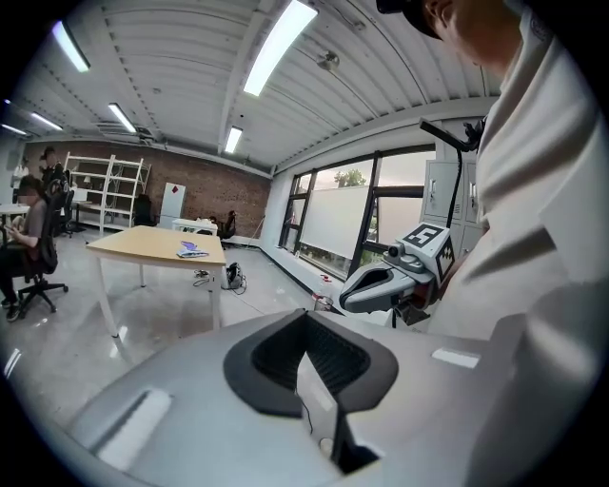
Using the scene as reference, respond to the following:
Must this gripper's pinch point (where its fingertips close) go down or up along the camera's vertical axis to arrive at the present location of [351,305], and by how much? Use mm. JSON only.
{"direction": "down", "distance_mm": 31}

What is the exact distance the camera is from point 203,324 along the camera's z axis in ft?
3.858

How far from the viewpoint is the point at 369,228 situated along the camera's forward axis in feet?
6.987

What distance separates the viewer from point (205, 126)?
2370mm

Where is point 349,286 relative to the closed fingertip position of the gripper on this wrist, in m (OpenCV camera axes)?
(0.059, 0.014, 0.091)

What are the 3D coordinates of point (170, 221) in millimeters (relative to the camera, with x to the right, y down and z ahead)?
(-3556, -538, 2997)

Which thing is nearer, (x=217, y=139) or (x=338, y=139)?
(x=338, y=139)

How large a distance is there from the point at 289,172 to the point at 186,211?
3.432m

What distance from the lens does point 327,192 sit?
9.892 ft

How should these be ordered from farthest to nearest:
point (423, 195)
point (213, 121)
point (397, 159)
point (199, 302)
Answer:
point (213, 121) > point (397, 159) > point (199, 302) > point (423, 195)

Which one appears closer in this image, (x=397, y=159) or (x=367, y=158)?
(x=397, y=159)

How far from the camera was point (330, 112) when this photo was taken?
1.768 meters

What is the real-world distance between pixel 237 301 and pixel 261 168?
453.4 cm

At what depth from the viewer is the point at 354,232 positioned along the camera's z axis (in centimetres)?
237.4

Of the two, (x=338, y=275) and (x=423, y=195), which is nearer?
(x=423, y=195)

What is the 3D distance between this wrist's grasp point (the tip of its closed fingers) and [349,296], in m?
0.090

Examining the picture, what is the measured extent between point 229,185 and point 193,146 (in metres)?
1.729

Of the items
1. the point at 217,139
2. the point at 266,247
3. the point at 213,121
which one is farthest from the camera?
the point at 266,247

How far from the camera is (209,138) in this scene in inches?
116.41

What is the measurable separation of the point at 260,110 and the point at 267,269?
3.271 meters

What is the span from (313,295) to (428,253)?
2.068 metres

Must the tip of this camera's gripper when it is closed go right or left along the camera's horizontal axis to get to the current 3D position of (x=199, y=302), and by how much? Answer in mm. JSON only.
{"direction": "left", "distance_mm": 1305}

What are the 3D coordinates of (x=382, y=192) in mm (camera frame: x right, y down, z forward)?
(1160, -728, 1930)

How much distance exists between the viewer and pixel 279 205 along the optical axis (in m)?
4.231

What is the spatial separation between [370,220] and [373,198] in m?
0.347

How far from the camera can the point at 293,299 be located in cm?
224.8

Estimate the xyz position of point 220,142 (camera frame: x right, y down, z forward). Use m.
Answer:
(-2.066, -2.447, 2.825)
